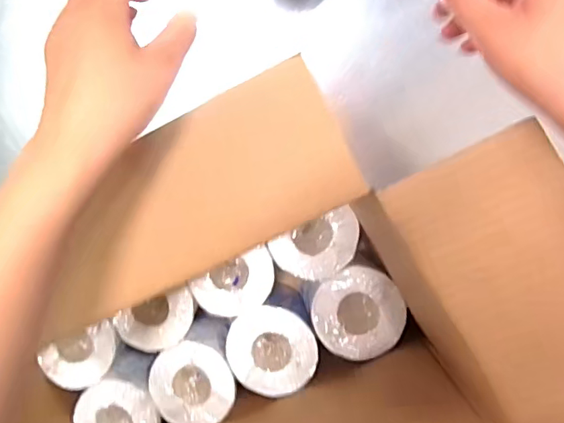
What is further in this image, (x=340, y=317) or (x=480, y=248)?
(x=340, y=317)

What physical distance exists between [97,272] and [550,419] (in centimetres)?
29.4

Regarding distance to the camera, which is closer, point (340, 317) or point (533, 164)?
point (533, 164)

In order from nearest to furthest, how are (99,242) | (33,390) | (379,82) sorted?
1. (99,242)
2. (33,390)
3. (379,82)

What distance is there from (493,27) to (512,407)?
0.749 ft

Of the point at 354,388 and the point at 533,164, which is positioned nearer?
the point at 533,164

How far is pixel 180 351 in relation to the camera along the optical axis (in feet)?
1.90

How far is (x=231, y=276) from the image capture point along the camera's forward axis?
1.903ft

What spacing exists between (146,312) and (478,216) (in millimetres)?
377

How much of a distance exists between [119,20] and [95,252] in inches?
6.21

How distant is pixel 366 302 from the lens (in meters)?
0.56

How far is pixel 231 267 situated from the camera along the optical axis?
575mm

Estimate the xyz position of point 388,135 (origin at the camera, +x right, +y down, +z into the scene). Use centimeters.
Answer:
(14.4, -10.9, 72.3)

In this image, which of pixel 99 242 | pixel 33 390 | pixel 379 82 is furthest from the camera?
pixel 379 82

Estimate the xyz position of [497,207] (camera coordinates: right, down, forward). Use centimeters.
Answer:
(13.2, -0.4, 34.0)

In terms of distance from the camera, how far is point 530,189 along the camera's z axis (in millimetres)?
335

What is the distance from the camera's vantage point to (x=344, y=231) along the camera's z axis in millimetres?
555

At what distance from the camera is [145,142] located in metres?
0.32

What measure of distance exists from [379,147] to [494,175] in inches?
15.79

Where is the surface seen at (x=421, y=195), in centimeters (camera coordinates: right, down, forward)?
(8.7, -1.2, 34.2)

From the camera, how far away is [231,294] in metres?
0.57

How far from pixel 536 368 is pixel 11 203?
32.1 cm

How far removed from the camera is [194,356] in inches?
22.85
